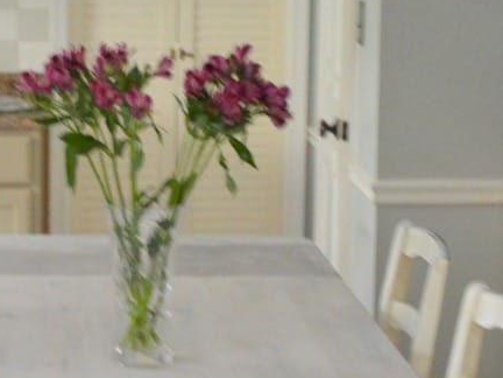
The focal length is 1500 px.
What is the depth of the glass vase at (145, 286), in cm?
245.3
